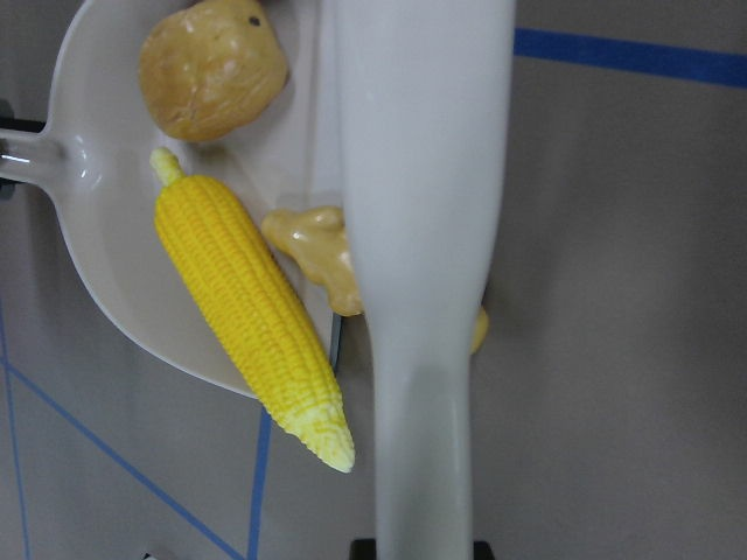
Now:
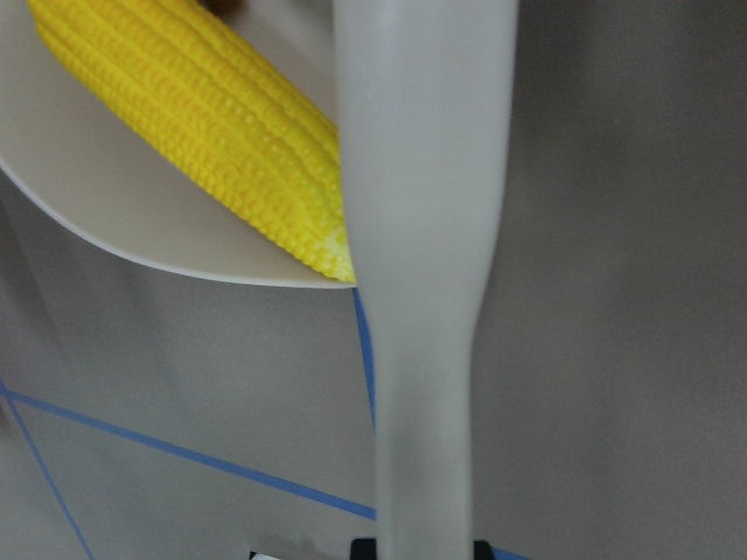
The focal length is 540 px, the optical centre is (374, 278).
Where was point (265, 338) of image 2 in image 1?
[201, 410]
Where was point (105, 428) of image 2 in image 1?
[72, 421]
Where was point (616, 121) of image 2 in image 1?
hidden
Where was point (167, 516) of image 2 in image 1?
[94, 503]
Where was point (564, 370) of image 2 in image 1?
[367, 506]
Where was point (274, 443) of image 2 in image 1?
[186, 481]
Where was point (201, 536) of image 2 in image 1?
[114, 527]
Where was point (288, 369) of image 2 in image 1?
[210, 436]
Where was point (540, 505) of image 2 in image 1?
out of view
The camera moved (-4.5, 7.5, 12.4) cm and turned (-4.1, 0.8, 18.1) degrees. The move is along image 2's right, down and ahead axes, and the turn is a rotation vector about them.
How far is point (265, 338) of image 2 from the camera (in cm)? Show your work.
Same point in image 1: (201, 410)
Lens distortion: small
Without the rotation = (201, 410) rotated by (4.1, -0.8, -18.1) degrees = (239, 418)
Parallax in y = 418 - 338 = 80 px
Pixels from centre = 418 - 278 = 140 px
Depth = (focal length * move down - pixels from centre * move ahead) / parallax = (540 * 7.5 - 140 * 12.4) / 80 = (4050 - 1736) / 80 = 2314 / 80 = 28.9 cm
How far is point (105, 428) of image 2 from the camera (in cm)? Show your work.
Same point in image 1: (72, 421)
Lens distortion: small
Without the rotation = (72, 421) rotated by (4.1, -0.8, -18.1) degrees = (122, 468)
Parallax in y = 468 - 428 = 40 px
Pixels from centre = 468 - 278 = 190 px
Depth = (focal length * move down - pixels from centre * move ahead) / parallax = (540 * 7.5 - 190 * 12.4) / 40 = (4050 - 2356) / 40 = 1694 / 40 = 42.4 cm
